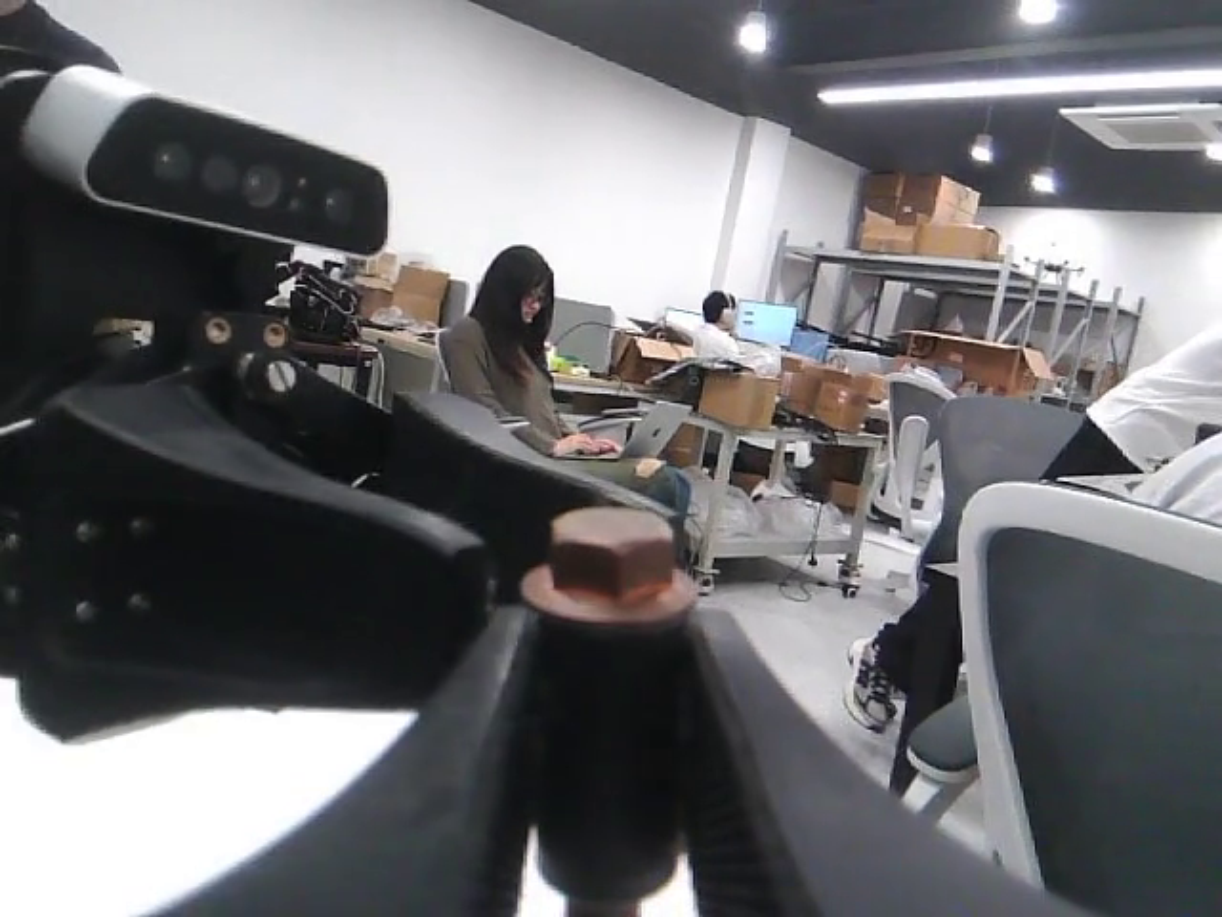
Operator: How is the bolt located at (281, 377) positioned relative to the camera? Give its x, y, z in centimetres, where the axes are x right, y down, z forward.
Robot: -6.8, -0.8, 19.5
